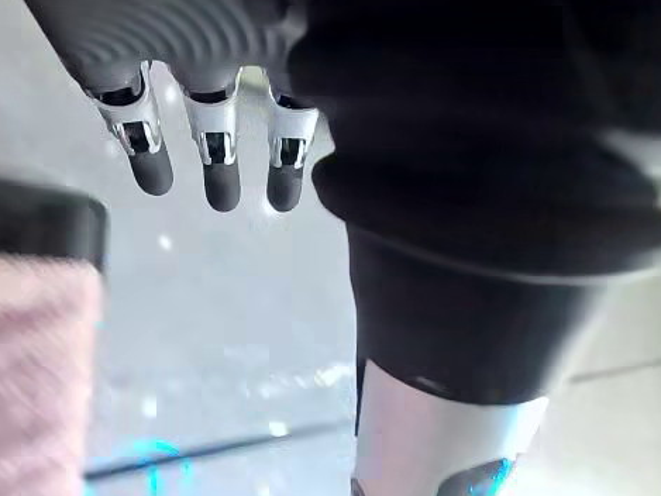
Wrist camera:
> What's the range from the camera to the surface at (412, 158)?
2.4 in
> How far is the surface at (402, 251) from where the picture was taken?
2.6 in
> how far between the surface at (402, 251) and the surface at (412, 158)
0.5 in
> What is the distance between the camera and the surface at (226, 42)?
3.2 in
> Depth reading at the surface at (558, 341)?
2.6 in
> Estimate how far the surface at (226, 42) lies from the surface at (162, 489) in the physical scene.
7.8 in
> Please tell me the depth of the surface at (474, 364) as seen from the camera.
2.7 in
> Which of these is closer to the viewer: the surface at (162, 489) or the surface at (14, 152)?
the surface at (14, 152)
